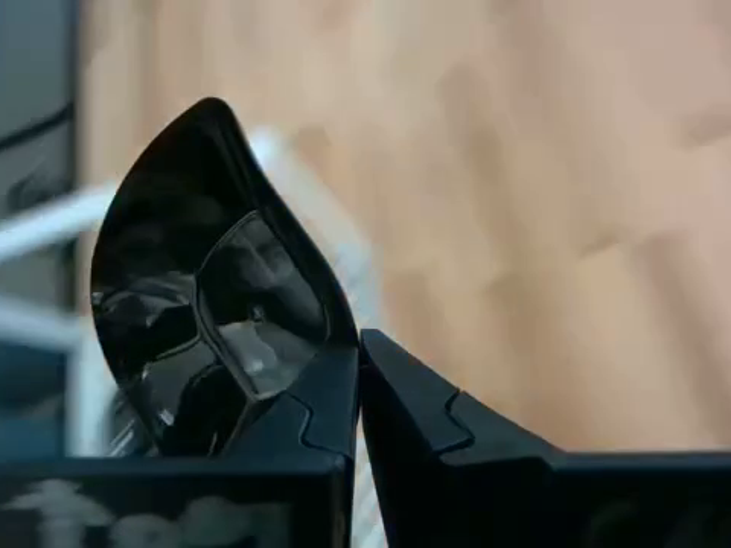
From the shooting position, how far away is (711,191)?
285 millimetres

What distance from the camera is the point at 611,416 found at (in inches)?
10.52

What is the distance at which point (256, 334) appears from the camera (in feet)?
0.441

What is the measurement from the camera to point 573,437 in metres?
0.269

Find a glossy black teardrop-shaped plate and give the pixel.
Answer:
(217, 289)

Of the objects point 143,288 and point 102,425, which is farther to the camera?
point 102,425

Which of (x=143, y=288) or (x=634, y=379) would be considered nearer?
(x=143, y=288)

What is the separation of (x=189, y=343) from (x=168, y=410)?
2.3cm

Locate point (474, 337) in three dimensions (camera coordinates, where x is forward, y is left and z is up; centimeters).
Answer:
(29.6, -6.3, -3.7)

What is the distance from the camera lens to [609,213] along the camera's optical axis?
29.6cm

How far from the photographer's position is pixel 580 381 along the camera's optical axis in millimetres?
275

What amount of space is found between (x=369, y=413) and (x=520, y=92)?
0.296 meters

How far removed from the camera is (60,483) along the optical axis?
0.032m

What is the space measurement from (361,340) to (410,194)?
0.799 feet

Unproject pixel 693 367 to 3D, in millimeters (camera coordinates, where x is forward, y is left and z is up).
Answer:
(264, -165, -47)

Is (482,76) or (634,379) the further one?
(482,76)

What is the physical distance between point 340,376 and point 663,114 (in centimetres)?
30.5

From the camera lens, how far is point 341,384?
78 millimetres
